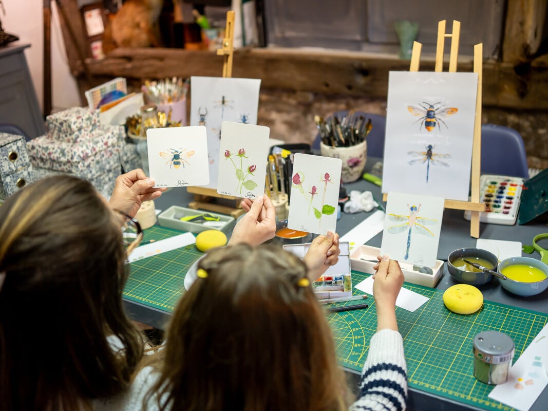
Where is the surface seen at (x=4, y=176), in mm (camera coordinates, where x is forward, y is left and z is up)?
(2059, 1040, 110)

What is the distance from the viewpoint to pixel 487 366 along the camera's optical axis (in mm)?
1216

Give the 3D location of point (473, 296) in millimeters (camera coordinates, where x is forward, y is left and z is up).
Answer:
(1483, -556, -254)

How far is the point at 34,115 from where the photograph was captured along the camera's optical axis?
391cm

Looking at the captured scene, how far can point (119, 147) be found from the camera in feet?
7.59

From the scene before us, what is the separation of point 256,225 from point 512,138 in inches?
54.9

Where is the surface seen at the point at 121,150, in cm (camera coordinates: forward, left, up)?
(233, 67, 24)

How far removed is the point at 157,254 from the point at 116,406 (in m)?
0.83

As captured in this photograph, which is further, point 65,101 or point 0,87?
point 65,101

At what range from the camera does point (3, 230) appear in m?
0.97

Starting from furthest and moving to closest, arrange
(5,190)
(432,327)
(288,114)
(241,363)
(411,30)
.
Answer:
1. (288,114)
2. (411,30)
3. (5,190)
4. (432,327)
5. (241,363)

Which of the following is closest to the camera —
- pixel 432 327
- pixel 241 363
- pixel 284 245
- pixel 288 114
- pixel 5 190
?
pixel 241 363

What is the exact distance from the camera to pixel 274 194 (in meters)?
2.05

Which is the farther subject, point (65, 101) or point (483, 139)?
point (65, 101)

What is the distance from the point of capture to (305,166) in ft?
5.40

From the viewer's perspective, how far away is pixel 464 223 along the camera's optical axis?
193 cm

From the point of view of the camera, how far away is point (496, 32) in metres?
3.15

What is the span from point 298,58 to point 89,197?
9.48ft

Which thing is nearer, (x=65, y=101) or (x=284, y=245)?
(x=284, y=245)

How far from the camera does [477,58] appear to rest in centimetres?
179

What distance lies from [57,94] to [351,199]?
336 cm

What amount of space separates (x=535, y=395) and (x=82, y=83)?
172 inches

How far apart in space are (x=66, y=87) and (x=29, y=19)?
621 millimetres
